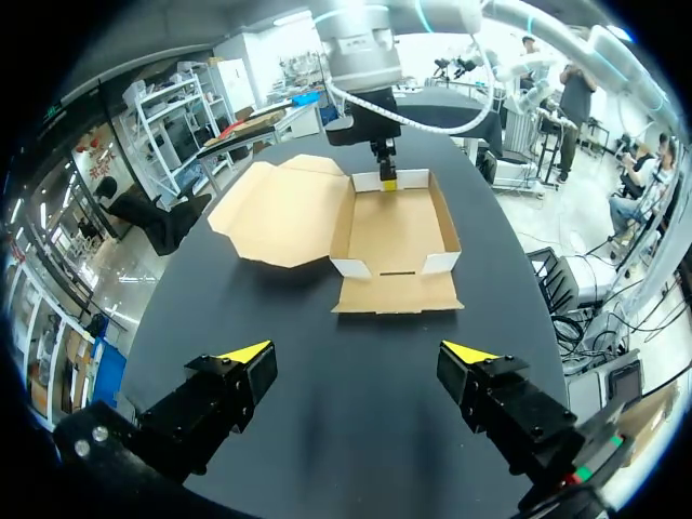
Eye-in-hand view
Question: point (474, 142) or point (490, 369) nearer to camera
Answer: It's point (490, 369).

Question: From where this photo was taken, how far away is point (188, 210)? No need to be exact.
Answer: Close to 131 centimetres.

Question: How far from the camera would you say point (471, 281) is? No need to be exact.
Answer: 26 centimetres from the camera.

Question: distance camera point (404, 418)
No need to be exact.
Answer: 18 centimetres.

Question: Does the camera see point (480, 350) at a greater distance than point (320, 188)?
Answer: no

